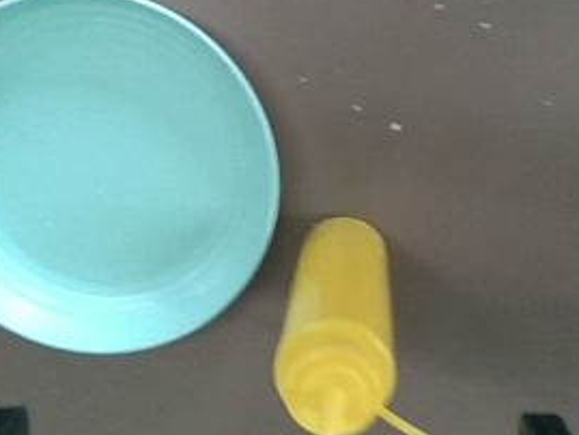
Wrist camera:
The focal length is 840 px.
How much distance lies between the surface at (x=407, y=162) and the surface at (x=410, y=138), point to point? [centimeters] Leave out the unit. 1.3
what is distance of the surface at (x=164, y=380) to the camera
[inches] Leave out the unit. 19.9
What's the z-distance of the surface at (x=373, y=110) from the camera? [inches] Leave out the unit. 17.4
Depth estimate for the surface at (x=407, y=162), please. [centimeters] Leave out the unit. 44.9
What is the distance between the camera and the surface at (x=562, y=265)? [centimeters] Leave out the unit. 46.1
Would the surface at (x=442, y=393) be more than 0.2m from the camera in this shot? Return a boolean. true
